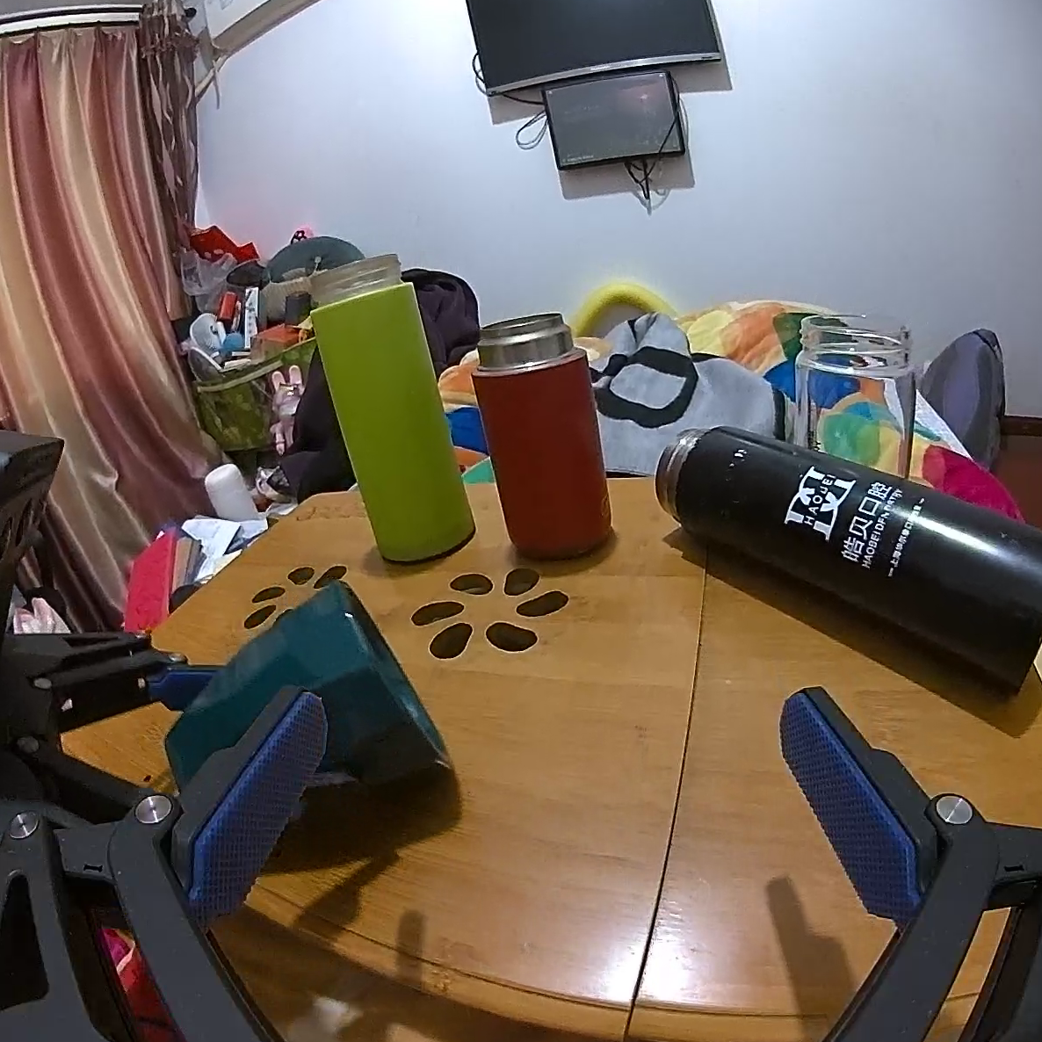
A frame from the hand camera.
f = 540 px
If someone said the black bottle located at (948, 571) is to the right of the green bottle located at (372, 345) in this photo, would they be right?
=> Yes.
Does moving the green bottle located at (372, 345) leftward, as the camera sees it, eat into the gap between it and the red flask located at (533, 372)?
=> No.
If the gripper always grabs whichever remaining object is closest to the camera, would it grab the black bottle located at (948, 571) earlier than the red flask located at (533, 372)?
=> Yes.
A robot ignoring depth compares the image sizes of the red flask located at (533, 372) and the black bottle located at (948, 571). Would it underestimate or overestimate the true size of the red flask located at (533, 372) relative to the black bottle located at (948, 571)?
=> Underestimate.
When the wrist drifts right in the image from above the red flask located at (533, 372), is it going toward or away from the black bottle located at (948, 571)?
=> Toward.
